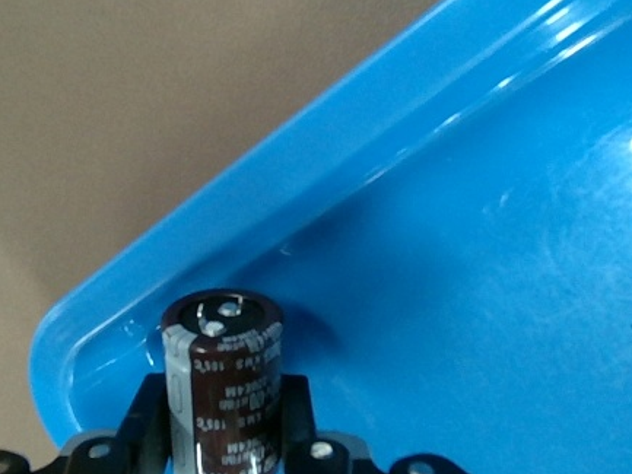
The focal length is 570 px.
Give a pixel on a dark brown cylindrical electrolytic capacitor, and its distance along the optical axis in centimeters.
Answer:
(219,395), 13.0 centimeters

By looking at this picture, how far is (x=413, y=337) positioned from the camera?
0.512 ft

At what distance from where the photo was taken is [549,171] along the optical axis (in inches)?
5.29

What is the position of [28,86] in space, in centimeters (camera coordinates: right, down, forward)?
(-8.7, -4.5, 16.1)

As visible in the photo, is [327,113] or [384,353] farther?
[384,353]

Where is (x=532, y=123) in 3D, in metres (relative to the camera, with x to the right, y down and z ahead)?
(0.048, -0.026, 0.131)

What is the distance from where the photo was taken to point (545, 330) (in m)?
0.15

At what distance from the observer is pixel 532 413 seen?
0.16m

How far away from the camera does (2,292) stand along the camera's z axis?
0.19 m

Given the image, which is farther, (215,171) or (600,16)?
(215,171)

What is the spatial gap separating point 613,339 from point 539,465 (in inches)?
1.66

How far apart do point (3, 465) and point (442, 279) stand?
10.8cm

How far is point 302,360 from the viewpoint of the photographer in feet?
0.55

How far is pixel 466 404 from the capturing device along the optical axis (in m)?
0.16

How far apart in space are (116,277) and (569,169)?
11.0 centimetres

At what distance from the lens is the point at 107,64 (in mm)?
153

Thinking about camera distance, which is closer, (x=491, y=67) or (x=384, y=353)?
(x=491, y=67)
